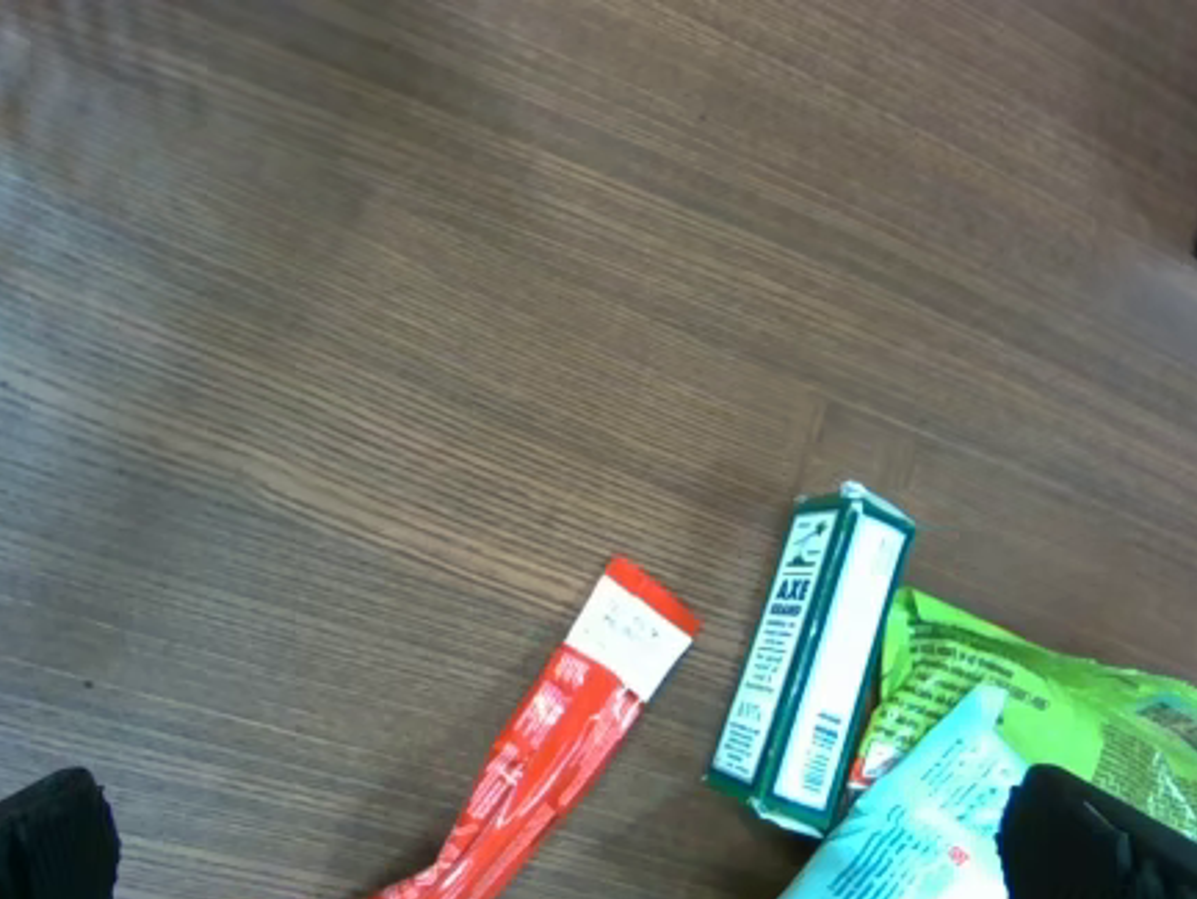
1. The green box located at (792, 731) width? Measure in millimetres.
36 mm
